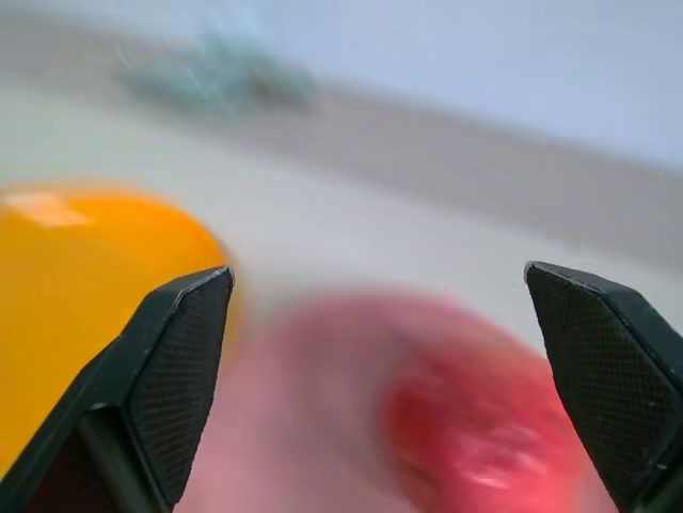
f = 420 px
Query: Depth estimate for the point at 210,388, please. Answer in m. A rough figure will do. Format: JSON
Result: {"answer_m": 0.09}
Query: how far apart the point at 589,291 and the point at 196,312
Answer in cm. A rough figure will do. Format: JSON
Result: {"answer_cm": 7}
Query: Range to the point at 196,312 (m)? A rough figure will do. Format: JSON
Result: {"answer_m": 0.08}
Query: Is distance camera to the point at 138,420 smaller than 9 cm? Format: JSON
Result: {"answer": true}
